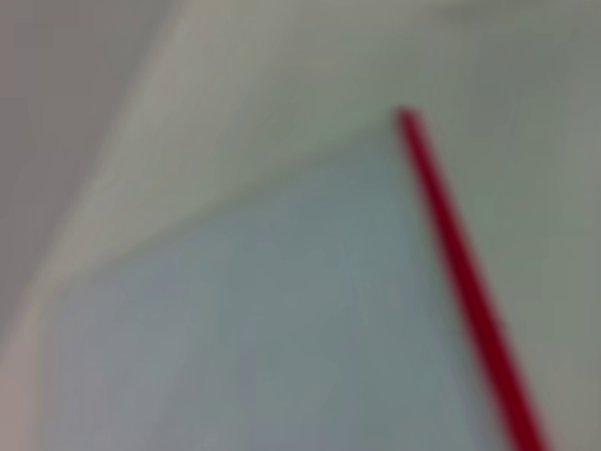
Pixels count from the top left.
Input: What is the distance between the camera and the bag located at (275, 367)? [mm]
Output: 390 mm.
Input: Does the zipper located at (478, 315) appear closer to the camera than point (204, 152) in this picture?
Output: Yes.
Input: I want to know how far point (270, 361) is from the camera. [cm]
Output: 39.4 cm.
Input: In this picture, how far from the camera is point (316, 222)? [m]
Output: 0.435 m.
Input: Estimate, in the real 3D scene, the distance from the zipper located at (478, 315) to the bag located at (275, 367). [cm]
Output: 10.7 cm.
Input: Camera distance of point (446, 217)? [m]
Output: 0.386 m.
